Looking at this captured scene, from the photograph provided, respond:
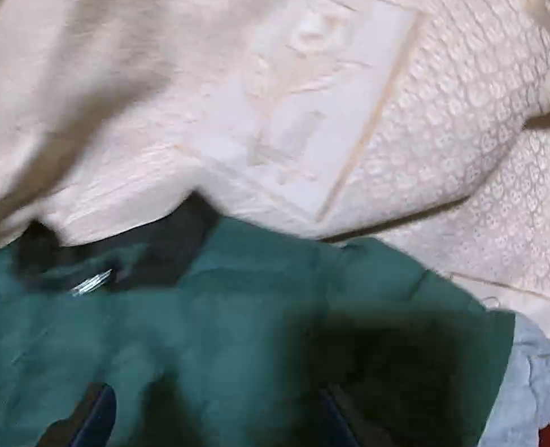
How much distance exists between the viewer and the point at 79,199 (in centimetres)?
26.8

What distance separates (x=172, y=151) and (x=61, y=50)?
12.5 centimetres

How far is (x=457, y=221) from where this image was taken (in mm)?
230

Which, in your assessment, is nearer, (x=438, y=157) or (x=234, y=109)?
(x=438, y=157)

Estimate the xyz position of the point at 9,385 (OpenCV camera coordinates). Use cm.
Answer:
(-13.9, 8.0, 12.9)

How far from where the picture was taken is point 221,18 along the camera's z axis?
240mm

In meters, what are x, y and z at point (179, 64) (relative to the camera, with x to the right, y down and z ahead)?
(-0.070, -0.132, 0.254)

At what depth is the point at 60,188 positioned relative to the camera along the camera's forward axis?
0.878ft

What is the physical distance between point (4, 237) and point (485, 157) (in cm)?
40.2

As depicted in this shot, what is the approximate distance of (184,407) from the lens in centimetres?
12.9

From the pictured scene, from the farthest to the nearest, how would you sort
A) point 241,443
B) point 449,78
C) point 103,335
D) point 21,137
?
point 21,137, point 449,78, point 103,335, point 241,443

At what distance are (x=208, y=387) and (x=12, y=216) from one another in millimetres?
261

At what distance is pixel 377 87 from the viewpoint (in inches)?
8.28

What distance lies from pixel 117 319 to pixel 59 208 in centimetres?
17.4

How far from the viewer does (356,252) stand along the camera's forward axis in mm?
193

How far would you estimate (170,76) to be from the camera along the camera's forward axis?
0.840 ft

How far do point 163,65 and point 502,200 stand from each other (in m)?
0.28

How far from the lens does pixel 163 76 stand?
0.833 ft

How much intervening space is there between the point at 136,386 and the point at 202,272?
8.1cm

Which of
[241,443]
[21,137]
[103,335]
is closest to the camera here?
[241,443]

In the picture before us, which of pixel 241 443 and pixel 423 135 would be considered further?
pixel 423 135

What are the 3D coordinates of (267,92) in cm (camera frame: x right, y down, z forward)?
(-0.2, -9.4, 23.7)

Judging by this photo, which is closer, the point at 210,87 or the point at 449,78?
the point at 449,78
